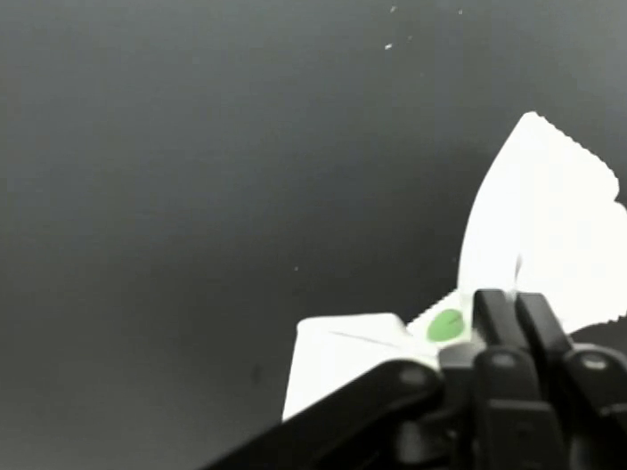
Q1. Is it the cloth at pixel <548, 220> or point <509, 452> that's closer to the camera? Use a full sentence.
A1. Of the cloth at pixel <548, 220> and point <509, 452>, the shallower in depth is point <509, 452>.

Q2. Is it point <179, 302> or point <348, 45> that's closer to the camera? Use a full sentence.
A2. Of point <179, 302> and point <348, 45>, the shallower in depth is point <348, 45>.

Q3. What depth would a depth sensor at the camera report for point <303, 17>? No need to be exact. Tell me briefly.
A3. The depth at point <303, 17> is 251 mm.

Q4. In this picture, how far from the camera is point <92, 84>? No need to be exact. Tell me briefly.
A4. Point <92, 84> has a depth from the camera of 279 mm.

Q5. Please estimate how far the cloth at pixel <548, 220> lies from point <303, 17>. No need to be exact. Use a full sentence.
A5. A straight line from the cloth at pixel <548, 220> to point <303, 17> would be 124 mm long.

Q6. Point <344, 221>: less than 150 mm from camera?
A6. no

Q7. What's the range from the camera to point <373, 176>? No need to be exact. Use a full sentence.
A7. Seen from the camera, point <373, 176> lies at a depth of 260 mm.

